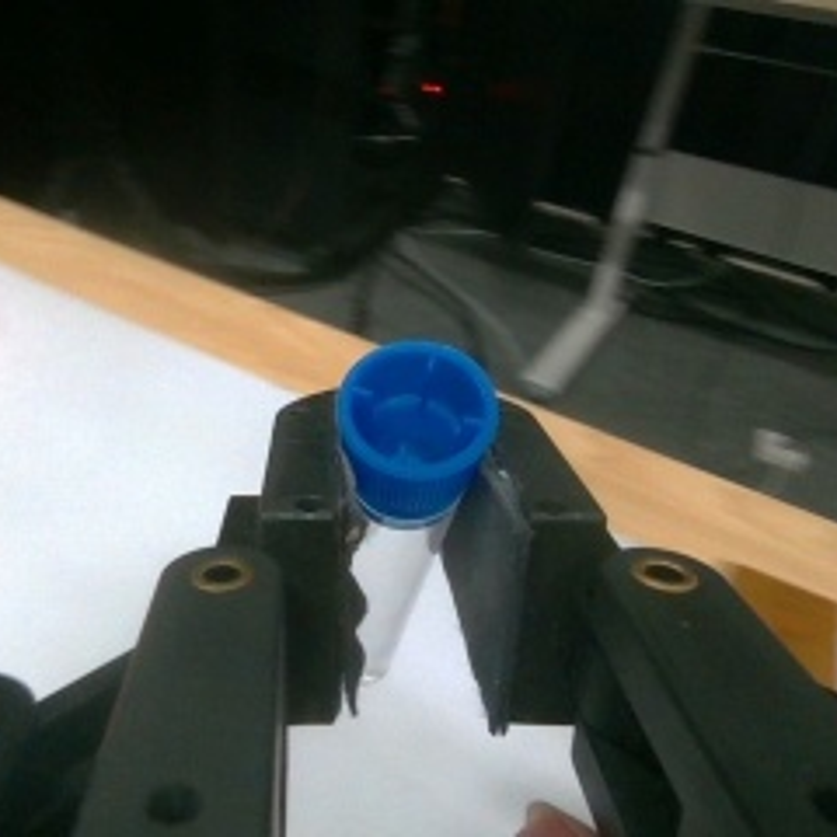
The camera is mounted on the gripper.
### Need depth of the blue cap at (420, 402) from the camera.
8.6 cm

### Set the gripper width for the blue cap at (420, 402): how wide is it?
1.7 cm

